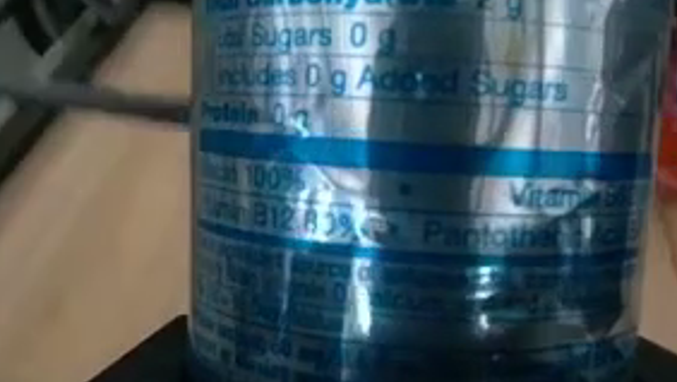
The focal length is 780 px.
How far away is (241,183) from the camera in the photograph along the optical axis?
74mm

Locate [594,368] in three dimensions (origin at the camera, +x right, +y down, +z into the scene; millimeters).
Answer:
(24, 17, 73)

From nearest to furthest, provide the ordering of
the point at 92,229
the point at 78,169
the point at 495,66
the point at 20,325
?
1. the point at 495,66
2. the point at 20,325
3. the point at 92,229
4. the point at 78,169

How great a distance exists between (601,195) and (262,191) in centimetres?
3.1

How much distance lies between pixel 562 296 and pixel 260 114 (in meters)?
0.032

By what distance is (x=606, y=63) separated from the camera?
70mm

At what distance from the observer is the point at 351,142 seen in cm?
6.8

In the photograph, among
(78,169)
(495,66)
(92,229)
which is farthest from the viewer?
(78,169)

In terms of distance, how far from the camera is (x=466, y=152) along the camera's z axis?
67 mm

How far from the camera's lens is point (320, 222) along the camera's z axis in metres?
0.069

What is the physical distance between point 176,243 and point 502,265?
0.373 m

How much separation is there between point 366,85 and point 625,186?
0.027 meters

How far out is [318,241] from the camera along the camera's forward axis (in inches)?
2.72

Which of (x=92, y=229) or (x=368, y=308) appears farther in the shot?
(x=92, y=229)

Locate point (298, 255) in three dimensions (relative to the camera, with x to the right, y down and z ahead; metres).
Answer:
(-0.004, 0.006, 0.070)

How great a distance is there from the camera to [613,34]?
70 mm

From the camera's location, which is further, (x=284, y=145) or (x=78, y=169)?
(x=78, y=169)

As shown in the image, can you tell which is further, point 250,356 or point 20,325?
point 20,325

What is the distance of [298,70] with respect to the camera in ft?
0.228

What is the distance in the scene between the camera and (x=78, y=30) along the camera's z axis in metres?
0.591

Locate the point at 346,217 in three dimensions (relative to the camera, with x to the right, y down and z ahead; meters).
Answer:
(0.001, 0.002, 0.068)

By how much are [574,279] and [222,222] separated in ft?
0.110
